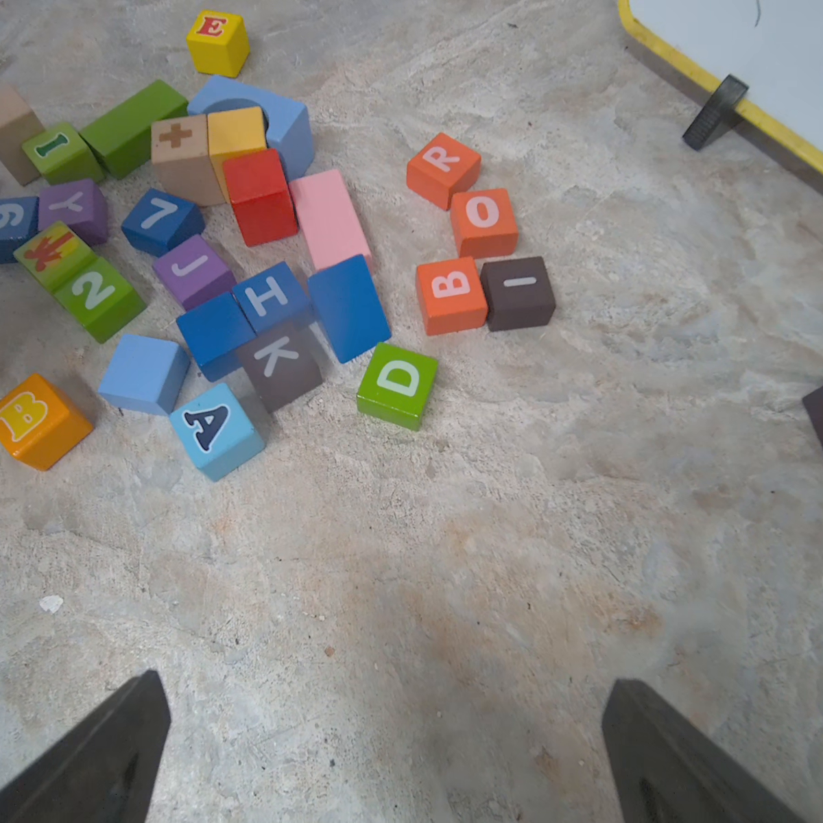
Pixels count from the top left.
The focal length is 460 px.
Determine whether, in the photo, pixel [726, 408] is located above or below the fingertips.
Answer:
Above.
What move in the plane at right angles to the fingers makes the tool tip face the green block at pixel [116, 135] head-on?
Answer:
Left by 161 millimeters / up by 115 millimeters.
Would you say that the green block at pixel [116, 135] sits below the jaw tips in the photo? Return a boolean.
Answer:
False.
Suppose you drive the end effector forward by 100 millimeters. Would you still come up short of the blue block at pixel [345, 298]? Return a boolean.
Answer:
True
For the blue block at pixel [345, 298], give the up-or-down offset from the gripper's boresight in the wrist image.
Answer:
Up by 44 millimeters.
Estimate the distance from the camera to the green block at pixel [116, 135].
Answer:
274 millimeters.
